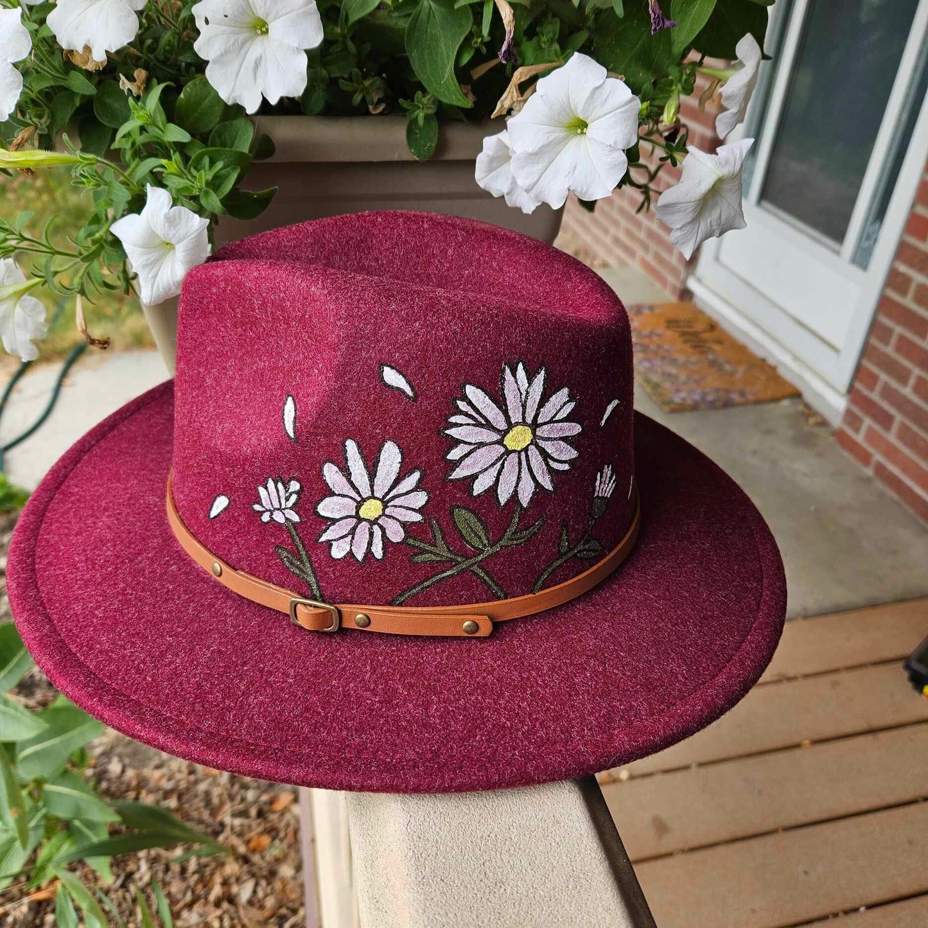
Determine the physical width of the maroon felt fedora hat. Roughly is fine.
=> around 13 inches
How wide is the hat crown, so I know how far to open the claw? Roughly is fine.
=> around 8 inches
I'd like the real length of the wide hat brim, please. Roughly is fine.
=> around 13 inches
What distance is the brown leather hat band from the camera at? Roughly is fine.
=> around 22 inches
